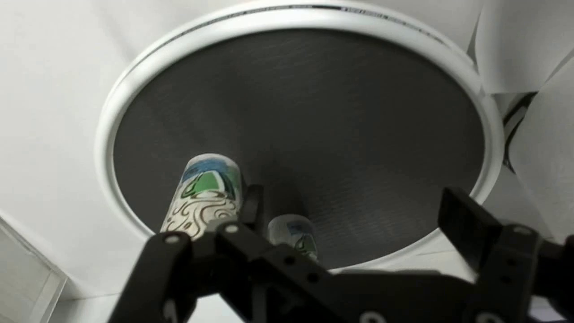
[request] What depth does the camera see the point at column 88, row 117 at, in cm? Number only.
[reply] 32.1
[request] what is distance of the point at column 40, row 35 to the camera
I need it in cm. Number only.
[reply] 26.0
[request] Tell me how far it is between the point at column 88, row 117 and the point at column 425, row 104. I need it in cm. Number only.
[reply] 32.2
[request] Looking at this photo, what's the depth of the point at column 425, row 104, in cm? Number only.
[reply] 30.3
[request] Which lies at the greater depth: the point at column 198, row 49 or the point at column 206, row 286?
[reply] point at column 198, row 49
